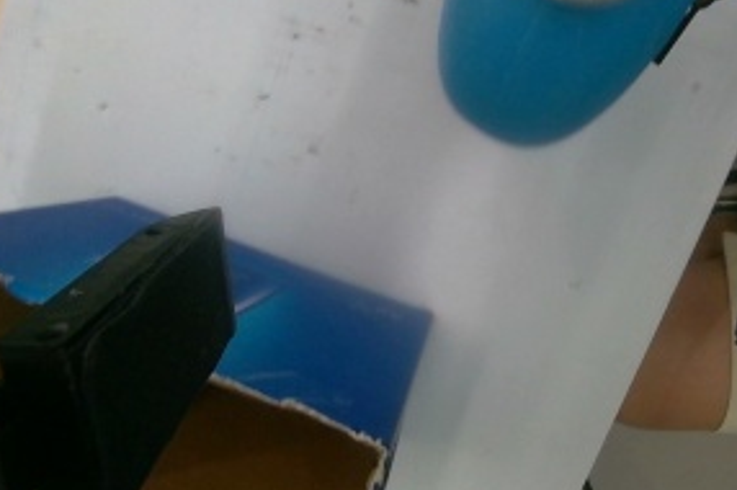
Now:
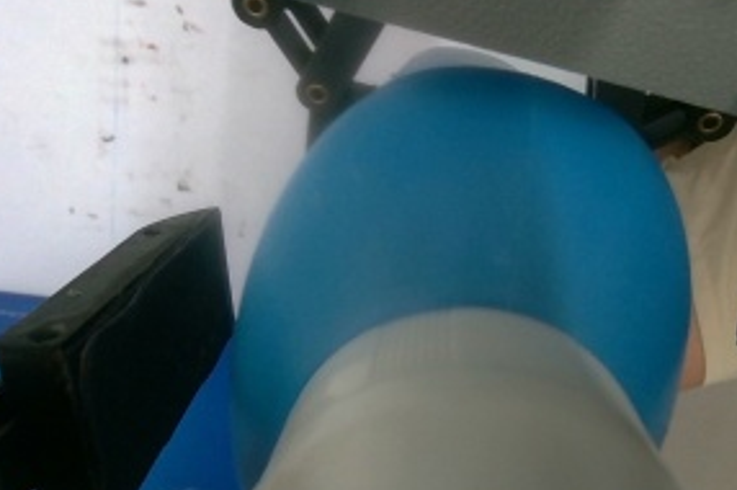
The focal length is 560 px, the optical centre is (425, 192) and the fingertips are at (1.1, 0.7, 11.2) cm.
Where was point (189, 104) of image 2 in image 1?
[337, 82]
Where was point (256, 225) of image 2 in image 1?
[369, 194]
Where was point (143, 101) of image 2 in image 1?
[300, 72]
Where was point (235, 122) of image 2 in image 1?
[371, 105]
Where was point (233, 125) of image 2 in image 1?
[368, 107]
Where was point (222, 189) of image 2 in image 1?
[345, 158]
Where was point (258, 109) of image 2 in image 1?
[392, 99]
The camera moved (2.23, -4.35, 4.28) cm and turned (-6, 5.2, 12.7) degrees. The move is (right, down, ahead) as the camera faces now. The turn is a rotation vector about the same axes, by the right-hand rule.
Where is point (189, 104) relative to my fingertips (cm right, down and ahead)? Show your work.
Same point in image 1: (337, 82)
Lens distortion: small
With the camera's turn undone = (337, 82) rotated by (6, -5.2, -12.7) degrees = (252, 46)
Parallax in x = 252 - 189 = 63 px
Pixels from centre = 252 - 425 = -173 px
Depth = (focal length * move right - pixels from centre * move ahead) / parallax = (560 * 2.23 - (-173) * 4.28) / 63 = (1248.8 - (-740.44)) / 63 = 1989.24 / 63 = 31.6 cm
Right of the camera = (x - centre x) * depth / focal length = (189 - 425) * 31.6 / 560 = -13.3 cm
Down from the camera = (y - centre y) * depth / focal length = (104 - 192) * 31.6 / 560 = -5.0 cm
Offset = (right, down, depth) - fingertips = (-13.3, -5.0, 31.6) - (1.1, 0.7, 11.2) = (-14.4, -5.7, 20.4) cm
Between the fingers? no
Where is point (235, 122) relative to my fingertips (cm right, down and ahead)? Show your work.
Same point in image 1: (371, 105)
Lens distortion: small
With the camera's turn undone = (371, 105) rotated by (6, -5.2, -12.7) degrees = (293, 63)
Parallax in y = 63 - 122 = -59 px
Pixels from centre = 63 - 192 = -129 px
Depth = (focal length * move down - pixels from centre * move ahead) / parallax = (560 * (-4.35) - (-129) * 4.28) / (-59) = (-2436 - (-552.12)) / (-59) = -1883.88 / (-59) = 31.9 cm
Right of the camera = (x - centre x) * depth / focal length = (235 - 425) * 31.9 / 560 = -10.8 cm
Down from the camera = (y - centre y) * depth / focal length = (122 - 192) * 31.9 / 560 = -4.0 cm
Offset = (right, down, depth) - fingertips = (-10.8, -4.0, 31.9) - (1.1, 0.7, 11.2) = (-11.9, -4.7, 20.7) cm
Between the fingers? no
